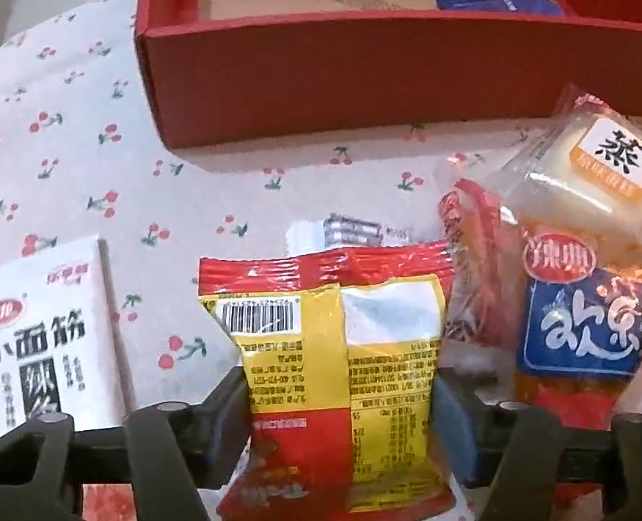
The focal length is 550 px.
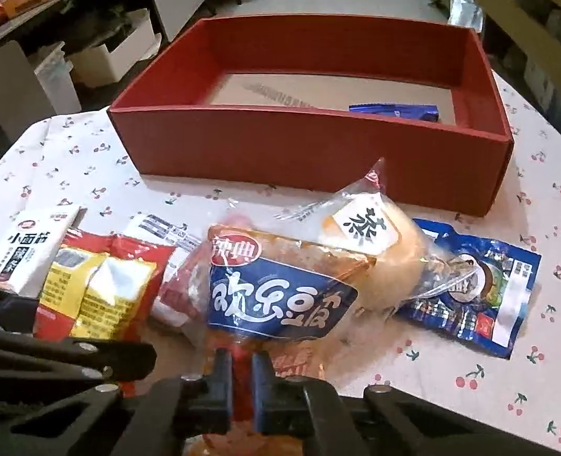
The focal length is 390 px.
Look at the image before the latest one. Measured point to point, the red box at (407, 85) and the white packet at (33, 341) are 193 millimeters apart.
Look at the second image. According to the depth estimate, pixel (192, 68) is 371 millimeters from the camera.
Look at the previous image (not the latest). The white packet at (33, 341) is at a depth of 186 millimeters.
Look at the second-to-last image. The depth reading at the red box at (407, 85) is 239 millimeters.
